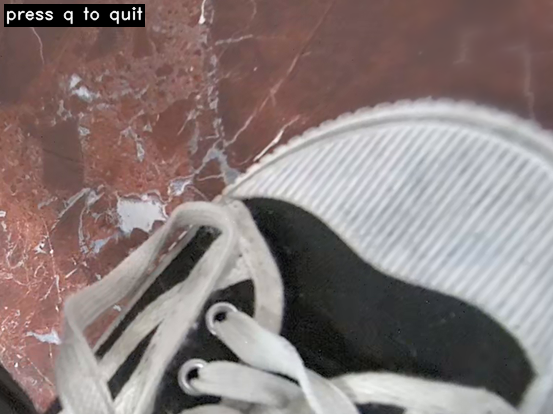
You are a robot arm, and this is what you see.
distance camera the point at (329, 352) 0.125 metres
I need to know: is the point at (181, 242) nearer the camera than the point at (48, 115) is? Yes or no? Yes
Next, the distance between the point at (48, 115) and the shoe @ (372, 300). 0.157 metres
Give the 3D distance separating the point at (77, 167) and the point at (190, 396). 0.116 metres
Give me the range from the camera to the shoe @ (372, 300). 0.129 metres
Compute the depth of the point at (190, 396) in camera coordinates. 0.118 metres
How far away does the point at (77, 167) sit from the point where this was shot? 0.196 metres
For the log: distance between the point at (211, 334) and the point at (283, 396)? 0.022 metres
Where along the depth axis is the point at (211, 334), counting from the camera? 0.126 metres
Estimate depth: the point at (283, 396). 0.117 metres
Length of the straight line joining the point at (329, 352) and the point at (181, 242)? 0.048 metres
